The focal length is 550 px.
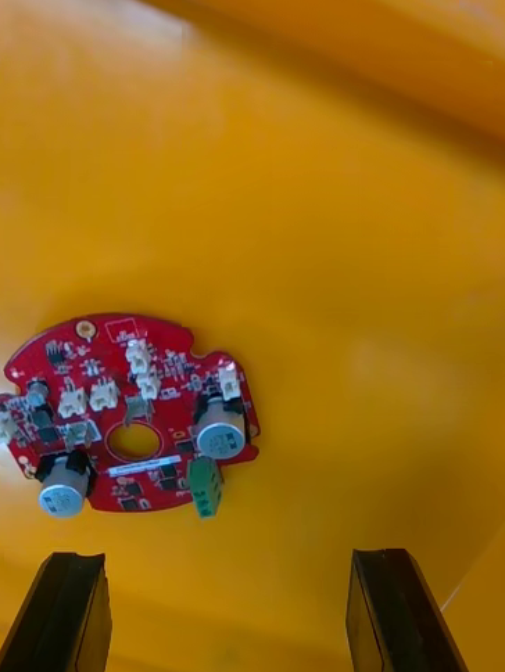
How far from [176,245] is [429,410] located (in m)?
0.111

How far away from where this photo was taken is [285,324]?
192mm

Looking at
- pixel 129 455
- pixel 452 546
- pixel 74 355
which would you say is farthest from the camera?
pixel 452 546

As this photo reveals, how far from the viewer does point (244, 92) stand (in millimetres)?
162

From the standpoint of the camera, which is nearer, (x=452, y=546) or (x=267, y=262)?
(x=267, y=262)

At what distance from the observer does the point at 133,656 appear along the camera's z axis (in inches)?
10.08

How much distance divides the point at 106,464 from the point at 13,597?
93 millimetres

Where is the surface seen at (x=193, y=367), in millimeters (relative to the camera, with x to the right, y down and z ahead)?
(-20, 11, 183)

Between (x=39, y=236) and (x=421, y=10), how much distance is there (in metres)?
0.131

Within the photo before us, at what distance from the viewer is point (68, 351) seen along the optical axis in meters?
0.176

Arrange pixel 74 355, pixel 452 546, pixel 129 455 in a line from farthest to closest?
pixel 452 546 → pixel 129 455 → pixel 74 355

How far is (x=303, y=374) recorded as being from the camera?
19.9cm

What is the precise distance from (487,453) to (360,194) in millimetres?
114

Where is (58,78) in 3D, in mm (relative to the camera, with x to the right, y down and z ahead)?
(-58, -78, 159)

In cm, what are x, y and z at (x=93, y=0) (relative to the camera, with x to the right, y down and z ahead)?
(-4.6, -9.6, 15.0)

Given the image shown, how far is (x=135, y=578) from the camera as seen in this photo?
9.34 inches

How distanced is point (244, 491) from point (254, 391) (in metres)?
0.045

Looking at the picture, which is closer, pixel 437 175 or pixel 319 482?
pixel 437 175

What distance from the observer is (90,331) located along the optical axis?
0.174 m

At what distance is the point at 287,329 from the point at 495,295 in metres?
0.073

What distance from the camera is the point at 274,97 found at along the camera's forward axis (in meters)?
0.162

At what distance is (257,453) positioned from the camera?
0.207 metres

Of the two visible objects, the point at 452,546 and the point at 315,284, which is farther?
the point at 452,546
